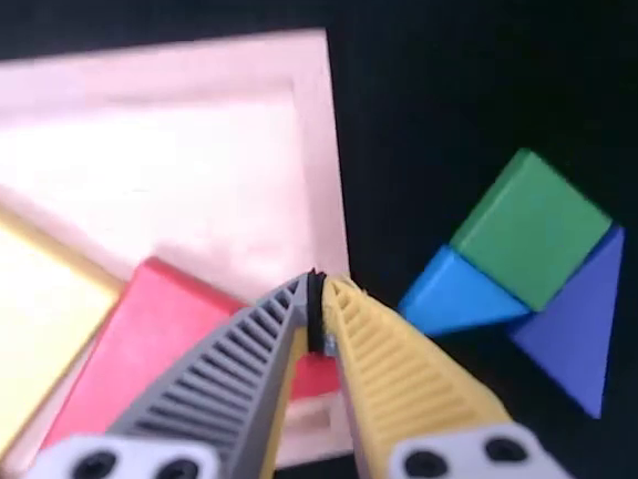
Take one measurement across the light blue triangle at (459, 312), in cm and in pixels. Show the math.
Physical size ≈ 2.2 cm
Opposite edges: (443, 334), (488, 276)
Size in the image = √((488 − 443)² + (334 − 276)²) = 73 px
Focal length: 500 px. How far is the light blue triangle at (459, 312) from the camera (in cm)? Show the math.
Distance = focal length × physical size / size in the image = 500 × 2.2 / 73 = 15.1 cm
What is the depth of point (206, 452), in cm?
7.0
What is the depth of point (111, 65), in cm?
12.2
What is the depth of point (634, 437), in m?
0.18
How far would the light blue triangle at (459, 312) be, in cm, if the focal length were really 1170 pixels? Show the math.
Distance = focal length × physical size / size in the image = 1170 × 2.2 / 73 = 35.3 cm
